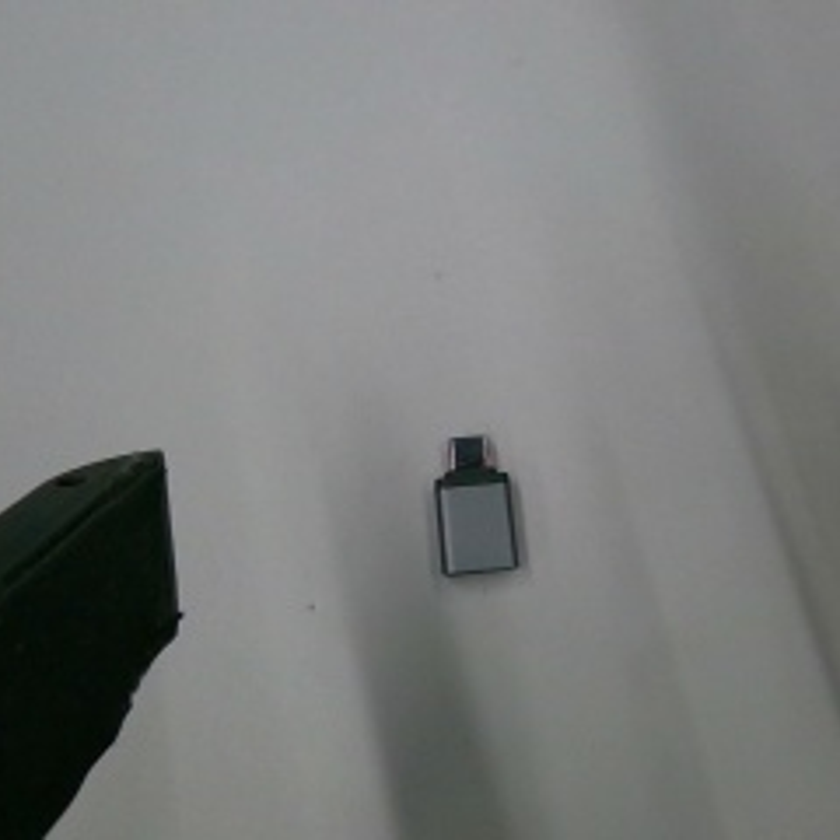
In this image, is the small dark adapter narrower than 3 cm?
yes
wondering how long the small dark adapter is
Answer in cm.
2.6 cm
